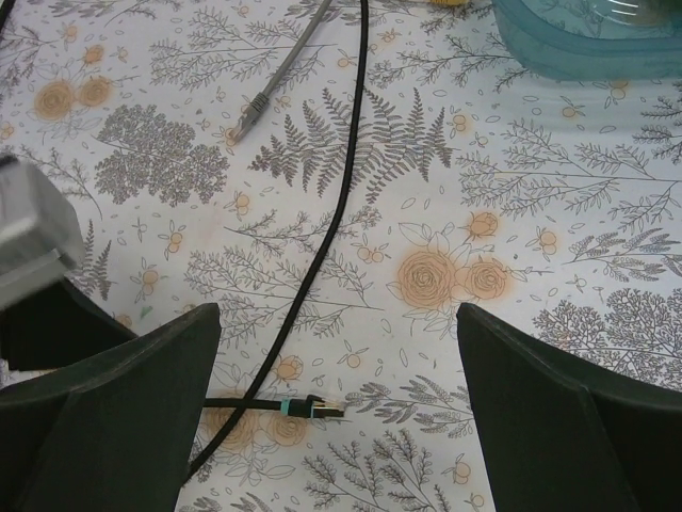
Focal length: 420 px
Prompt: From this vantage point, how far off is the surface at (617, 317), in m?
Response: 0.274

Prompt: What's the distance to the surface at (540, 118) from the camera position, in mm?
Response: 306

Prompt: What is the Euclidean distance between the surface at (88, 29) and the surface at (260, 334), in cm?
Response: 33.1

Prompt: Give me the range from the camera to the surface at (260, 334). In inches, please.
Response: 12.1

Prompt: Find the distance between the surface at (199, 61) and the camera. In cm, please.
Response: 36.0

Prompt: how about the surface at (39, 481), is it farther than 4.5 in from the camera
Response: no

